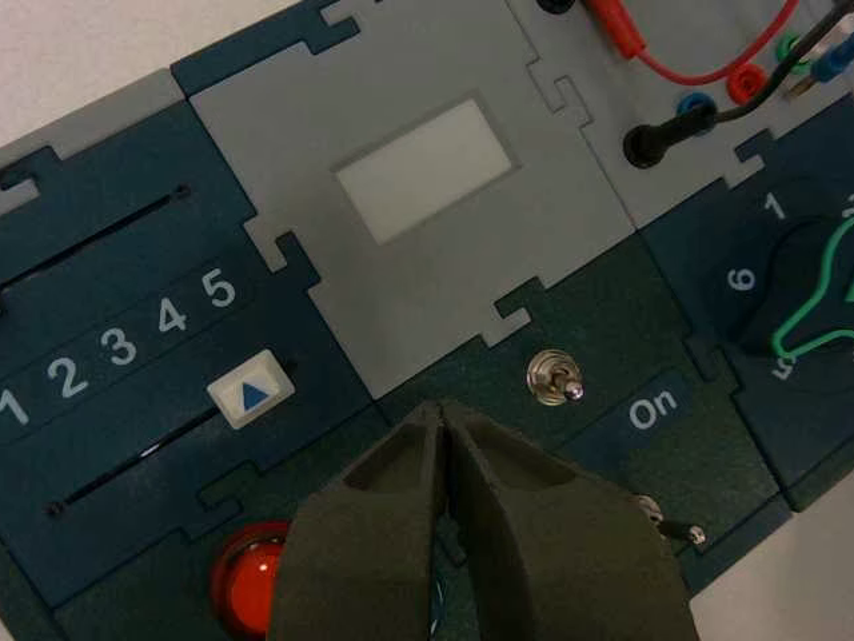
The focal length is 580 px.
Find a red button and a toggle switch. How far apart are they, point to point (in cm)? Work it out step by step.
Red button: at (247, 588), depth ≈ 14.7 cm
Toggle switch: at (553, 379), depth ≈ 17.2 cm
Gap across the image ≈ 9.9 cm
Depth gap = 17.2 - 14.7 = 2.5 cm
Total distance = √(gap across the image² + depth gap²) = √(9.9² + 2.5²) = 10.2 cm
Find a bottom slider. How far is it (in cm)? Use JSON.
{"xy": [250, 395], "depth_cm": 14.3}
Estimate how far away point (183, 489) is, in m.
0.15
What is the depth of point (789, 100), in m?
0.19
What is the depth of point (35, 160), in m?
0.15
